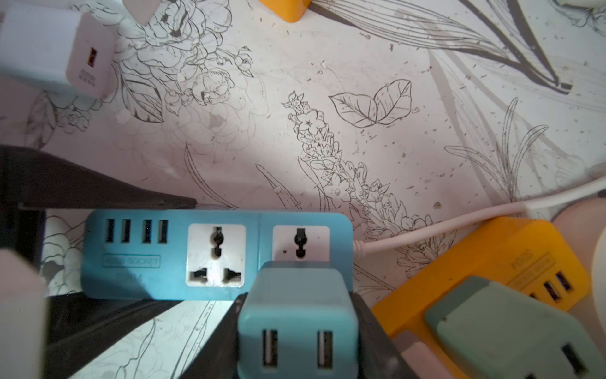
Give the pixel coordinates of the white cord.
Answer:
(457, 222)

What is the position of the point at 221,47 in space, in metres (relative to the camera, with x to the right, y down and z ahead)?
(-0.062, -0.105, 0.172)

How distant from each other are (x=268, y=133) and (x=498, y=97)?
18.7cm

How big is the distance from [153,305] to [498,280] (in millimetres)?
201

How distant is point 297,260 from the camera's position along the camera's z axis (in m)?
0.12

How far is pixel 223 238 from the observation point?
12.2cm

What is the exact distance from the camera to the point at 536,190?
0.16m

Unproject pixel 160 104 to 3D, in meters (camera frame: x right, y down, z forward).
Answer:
(-0.108, -0.060, 0.167)

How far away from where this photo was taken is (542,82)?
17.2cm

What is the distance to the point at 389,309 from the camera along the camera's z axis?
137mm

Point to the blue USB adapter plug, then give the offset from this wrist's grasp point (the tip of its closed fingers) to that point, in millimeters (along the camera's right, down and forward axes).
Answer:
(294, 315), offset (-2, -13, -28)

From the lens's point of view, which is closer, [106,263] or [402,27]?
[106,263]

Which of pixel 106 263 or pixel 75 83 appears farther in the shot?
pixel 75 83

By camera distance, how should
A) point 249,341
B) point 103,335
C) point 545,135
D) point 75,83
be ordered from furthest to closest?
point 545,135 > point 75,83 > point 103,335 > point 249,341

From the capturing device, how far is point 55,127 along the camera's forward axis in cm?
16.5

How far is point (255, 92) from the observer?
169 millimetres

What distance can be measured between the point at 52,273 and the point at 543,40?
0.42 metres

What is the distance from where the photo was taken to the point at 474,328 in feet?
0.32

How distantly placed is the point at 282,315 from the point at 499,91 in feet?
0.74
